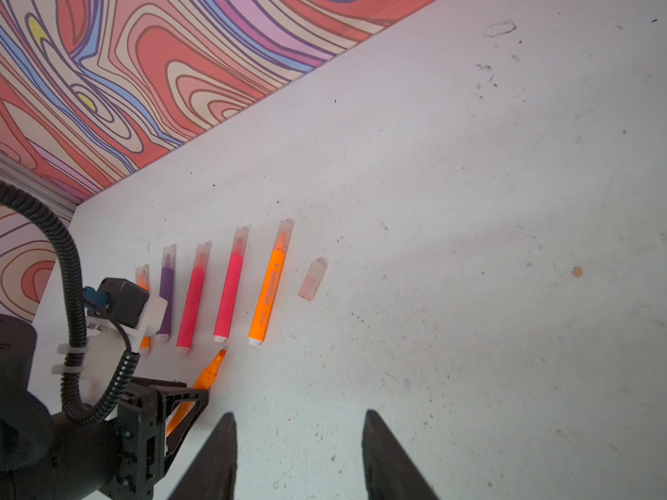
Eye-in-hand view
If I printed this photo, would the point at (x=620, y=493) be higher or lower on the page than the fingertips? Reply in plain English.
The point at (x=620, y=493) is lower in the photo.
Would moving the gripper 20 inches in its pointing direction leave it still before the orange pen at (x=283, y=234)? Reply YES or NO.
NO.
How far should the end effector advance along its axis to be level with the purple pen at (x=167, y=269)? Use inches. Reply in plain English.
About 11.9 inches.
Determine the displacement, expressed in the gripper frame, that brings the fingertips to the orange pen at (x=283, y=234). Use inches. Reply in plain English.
Shift 0.4 inches left, 1.6 inches down and 10.0 inches forward.
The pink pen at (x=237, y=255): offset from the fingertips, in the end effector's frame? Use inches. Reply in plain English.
The TCP reaches the pink pen at (x=237, y=255) after a tool-frame translation of 2.6 inches left, 2.7 inches down and 10.3 inches forward.
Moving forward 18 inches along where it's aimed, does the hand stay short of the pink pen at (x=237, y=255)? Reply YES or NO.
NO.
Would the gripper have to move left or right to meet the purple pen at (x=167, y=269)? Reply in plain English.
Should be left.
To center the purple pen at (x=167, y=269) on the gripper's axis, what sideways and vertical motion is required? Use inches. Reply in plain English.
The alignment correction needed for the purple pen at (x=167, y=269) in the tool frame is 6.8 inches left and 4.3 inches down.
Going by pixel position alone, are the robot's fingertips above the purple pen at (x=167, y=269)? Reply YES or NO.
NO.
